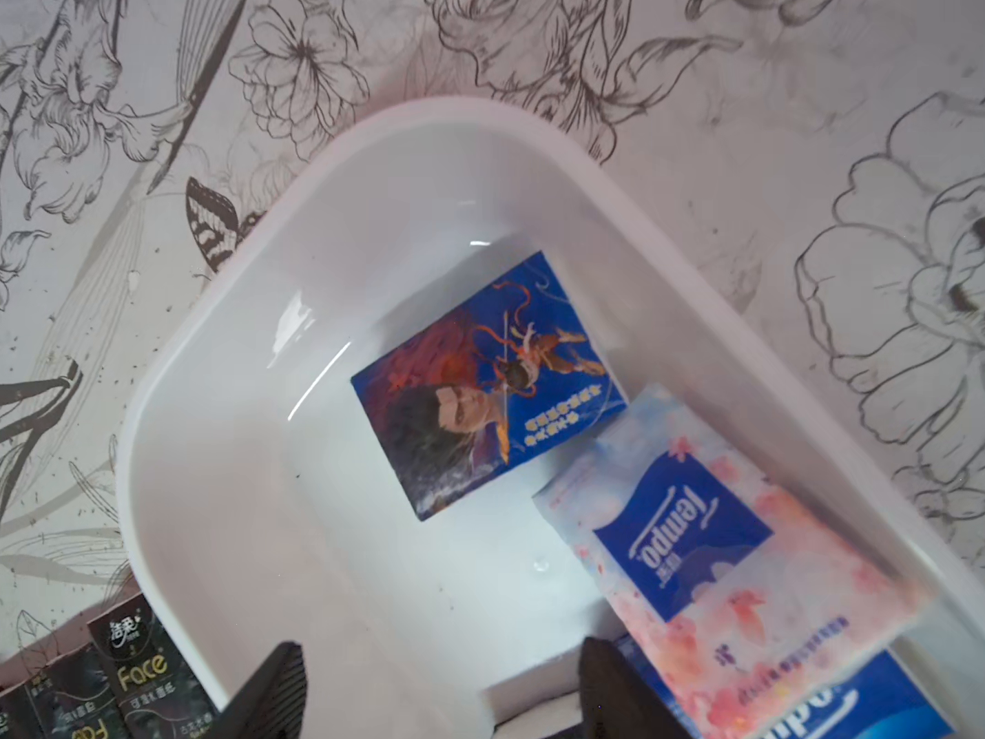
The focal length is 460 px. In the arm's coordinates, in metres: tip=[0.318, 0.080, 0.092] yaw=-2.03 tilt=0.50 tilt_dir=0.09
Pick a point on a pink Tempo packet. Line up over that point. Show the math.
Pink Tempo packet: at (754, 607)
Spot straight below the gripper: (503, 541)
Error right in the image ≈ 0.066 m
Error up in the image ≈ 0.007 m (measured in the arm's xy plane; from this camera angle, the point appears below the landing spot)
Image right, in the arm's axes = (cos(yaw), sin(yaw)) = (cos(-2.03), sin(-2.03)) = (-0.443, -0.896)
Image up, in the arm's axes = (-sin(yaw), cos(yaw)) = (0.896, -0.443)
Move = error right · image right + error up · image up = 0.066 · (-0.443, -0.896) + 0.007 · (0.896, -0.443) = (-0.023, -0.062) m
Goal = tip + move = (0.318, 0.080) + (-0.023, -0.062) = (0.295, 0.018) m
Length of the move = √((-0.023)² + (-0.062)²) = 0.066 m
Lined up before the move (within 0.02 m)? 0.066 ≥ 0.02, so no
